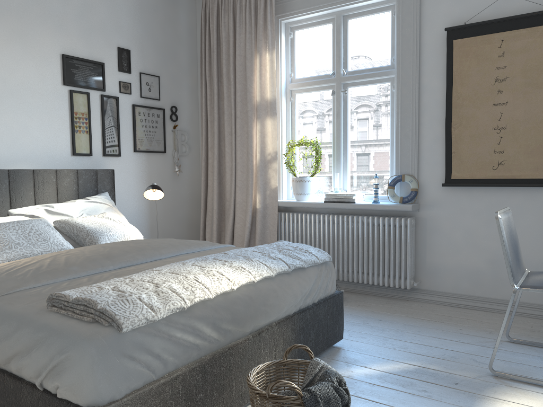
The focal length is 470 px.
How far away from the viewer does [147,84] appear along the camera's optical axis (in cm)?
424

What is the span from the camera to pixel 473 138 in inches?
131

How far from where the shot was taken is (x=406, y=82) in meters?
3.57

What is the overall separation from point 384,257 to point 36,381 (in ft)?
9.03

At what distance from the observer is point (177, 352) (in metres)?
1.61

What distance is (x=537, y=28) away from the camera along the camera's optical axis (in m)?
3.05

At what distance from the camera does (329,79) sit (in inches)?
159

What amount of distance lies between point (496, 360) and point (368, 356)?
66 cm

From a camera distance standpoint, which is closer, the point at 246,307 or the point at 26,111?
the point at 246,307

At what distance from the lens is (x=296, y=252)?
2463 mm

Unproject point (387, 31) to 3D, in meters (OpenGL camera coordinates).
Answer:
(0.93, 1.45, -3.77)

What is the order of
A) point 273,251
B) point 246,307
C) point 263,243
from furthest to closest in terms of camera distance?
point 263,243
point 273,251
point 246,307

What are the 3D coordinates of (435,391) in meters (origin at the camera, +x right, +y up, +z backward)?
(0.74, -0.82, -2.13)

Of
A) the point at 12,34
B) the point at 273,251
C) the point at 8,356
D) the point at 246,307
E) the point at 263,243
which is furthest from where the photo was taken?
the point at 263,243

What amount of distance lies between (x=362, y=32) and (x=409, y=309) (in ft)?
7.42

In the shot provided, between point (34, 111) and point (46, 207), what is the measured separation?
728 millimetres

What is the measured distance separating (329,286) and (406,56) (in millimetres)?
1990

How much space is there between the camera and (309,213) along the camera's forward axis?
4026 millimetres

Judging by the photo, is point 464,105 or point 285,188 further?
point 285,188

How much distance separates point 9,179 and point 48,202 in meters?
0.31

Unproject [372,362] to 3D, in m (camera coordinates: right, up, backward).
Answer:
(0.53, -0.79, -2.47)

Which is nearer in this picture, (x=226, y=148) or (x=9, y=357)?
(x=9, y=357)

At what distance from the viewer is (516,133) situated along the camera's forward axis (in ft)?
10.4
